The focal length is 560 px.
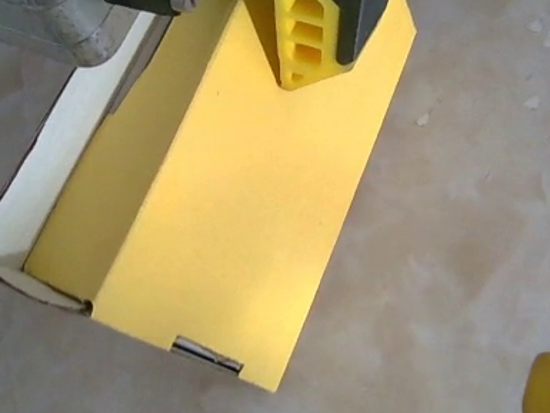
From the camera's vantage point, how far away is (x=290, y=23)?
0.555ft

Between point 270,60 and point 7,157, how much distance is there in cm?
20.8

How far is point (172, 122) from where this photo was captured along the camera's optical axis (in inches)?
6.43

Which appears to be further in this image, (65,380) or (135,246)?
(65,380)

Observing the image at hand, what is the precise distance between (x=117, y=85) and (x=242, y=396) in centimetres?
15.9

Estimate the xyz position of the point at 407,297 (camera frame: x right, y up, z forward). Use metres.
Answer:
(0.062, -0.042, 0.269)

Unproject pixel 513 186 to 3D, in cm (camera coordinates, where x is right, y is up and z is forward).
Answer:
(11.6, 1.0, 27.9)

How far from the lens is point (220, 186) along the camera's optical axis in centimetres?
18.5

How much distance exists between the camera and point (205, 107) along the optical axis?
0.169 m

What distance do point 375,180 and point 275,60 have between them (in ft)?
0.376

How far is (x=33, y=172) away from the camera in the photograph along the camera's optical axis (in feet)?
0.521

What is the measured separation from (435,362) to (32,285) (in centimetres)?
17.9

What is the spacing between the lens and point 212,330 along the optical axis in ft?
0.656

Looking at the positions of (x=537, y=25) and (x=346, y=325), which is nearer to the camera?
(x=346, y=325)

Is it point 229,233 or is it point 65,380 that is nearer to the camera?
point 229,233

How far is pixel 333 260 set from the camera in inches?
11.02

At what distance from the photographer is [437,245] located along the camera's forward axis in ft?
0.903
